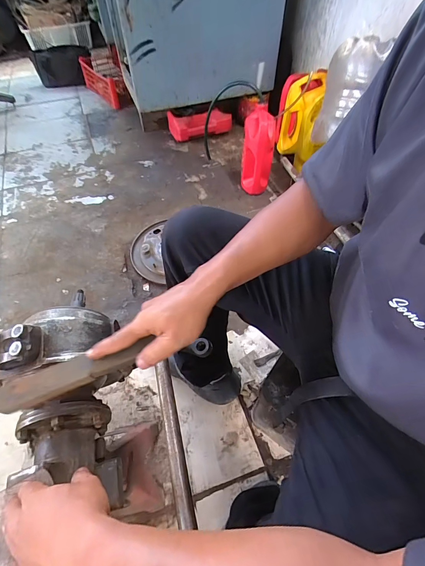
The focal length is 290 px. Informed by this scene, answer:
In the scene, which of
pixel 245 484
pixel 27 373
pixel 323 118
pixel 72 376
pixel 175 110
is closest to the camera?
pixel 72 376

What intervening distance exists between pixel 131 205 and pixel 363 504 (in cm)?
111.5

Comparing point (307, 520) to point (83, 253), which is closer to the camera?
point (307, 520)

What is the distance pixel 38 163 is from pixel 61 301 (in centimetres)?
79.3

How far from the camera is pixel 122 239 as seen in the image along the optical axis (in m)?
1.04

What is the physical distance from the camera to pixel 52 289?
913mm

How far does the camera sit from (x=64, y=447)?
389 millimetres

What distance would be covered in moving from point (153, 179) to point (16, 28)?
1.52 metres

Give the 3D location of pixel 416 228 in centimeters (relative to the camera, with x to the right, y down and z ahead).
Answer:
(15.4, -4.1, 22.3)

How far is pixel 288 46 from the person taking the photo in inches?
39.83

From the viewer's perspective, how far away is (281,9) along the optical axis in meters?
1.23

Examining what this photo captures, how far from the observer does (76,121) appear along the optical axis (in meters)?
1.50

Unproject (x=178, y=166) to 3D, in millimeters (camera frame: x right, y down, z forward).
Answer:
(-146, -511, 1287)

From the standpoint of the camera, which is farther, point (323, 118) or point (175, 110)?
point (175, 110)

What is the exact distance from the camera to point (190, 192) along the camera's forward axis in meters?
1.17

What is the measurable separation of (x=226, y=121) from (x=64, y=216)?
0.77m

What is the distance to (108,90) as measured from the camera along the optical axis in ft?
5.07

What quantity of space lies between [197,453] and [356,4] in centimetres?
124.4

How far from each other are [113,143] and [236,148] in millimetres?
581

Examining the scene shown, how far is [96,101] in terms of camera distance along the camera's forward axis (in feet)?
5.23

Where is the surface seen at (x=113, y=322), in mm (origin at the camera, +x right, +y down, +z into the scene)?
(-172, 70, 512)

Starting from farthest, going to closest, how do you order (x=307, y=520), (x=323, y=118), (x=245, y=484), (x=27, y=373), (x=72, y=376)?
(x=323, y=118) → (x=245, y=484) → (x=27, y=373) → (x=72, y=376) → (x=307, y=520)

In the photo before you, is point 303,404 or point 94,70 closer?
point 303,404
